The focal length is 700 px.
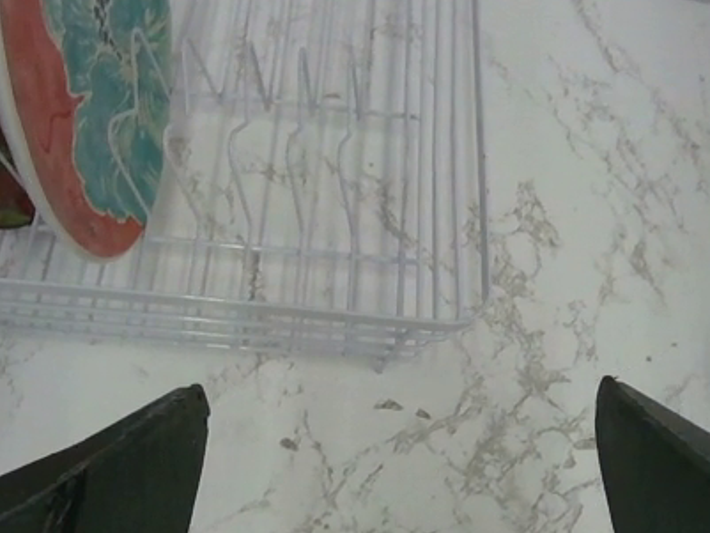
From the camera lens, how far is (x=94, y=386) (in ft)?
1.28

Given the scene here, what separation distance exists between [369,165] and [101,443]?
38.4 centimetres

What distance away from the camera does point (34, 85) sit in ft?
0.99

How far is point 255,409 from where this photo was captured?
0.39 metres

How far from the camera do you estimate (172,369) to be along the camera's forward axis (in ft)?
1.31

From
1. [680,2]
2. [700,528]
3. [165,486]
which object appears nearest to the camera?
[700,528]

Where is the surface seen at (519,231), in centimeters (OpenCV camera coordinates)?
(11.2, -2.4, 46.9)

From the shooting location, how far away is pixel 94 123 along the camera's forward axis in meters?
0.37

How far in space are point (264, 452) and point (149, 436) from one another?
0.906 ft

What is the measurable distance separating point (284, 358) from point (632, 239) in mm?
256

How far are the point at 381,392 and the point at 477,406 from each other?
58 millimetres

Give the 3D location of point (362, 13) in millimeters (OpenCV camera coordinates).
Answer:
(6, -193, 544)

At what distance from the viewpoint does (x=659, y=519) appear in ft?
0.35

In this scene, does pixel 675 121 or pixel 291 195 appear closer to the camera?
pixel 291 195

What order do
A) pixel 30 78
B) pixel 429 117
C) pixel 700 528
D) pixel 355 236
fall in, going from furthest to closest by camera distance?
pixel 429 117 → pixel 355 236 → pixel 30 78 → pixel 700 528

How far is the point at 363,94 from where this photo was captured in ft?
1.67

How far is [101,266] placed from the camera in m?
0.42

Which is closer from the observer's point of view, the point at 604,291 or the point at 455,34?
the point at 604,291

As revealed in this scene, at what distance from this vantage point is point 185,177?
46.0cm

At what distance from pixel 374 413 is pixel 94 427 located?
15.4 centimetres

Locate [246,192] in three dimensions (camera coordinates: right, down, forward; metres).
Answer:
(-0.069, -0.047, 0.460)

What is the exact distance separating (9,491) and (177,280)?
34.0 cm

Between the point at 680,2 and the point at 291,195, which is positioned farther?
the point at 680,2
